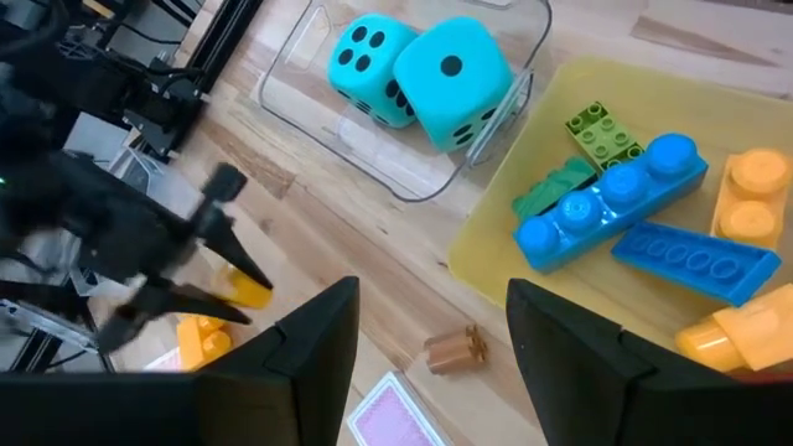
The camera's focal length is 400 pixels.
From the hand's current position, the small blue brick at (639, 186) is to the right.
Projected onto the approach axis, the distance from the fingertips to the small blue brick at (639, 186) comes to fifteen centimetres.
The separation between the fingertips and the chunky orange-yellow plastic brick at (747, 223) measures twenty-two centimetres.
